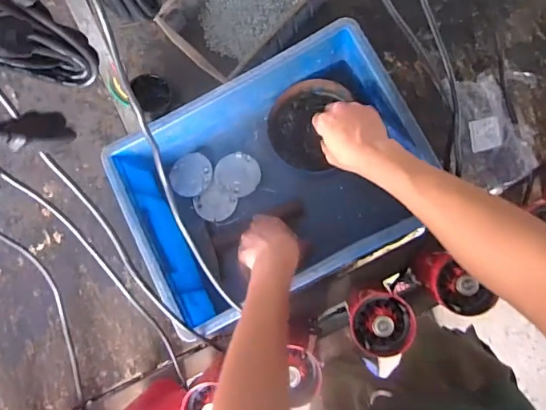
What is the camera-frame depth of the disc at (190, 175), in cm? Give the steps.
Edges: (190, 153), (190, 198)
True span across the line of sight ≈ 7.5 cm
Span in the image = 198 − 153 = 45 px
Focal length ≈ 450 px
Depth = focal length × true span ÷ span in the image = 450 × 7.5 ÷ 45 = 75.0 cm
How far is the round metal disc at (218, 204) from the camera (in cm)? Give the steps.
Edges: (203, 219), (231, 192)
True span across the line of sight ≈ 6.5 cm
Span in the image = √((231 − 203)² + (219 − 192)²) = 39 px
Depth = focal length × true span ÷ span in the image = 450 × 6.5 ÷ 39 = 75.0 cm
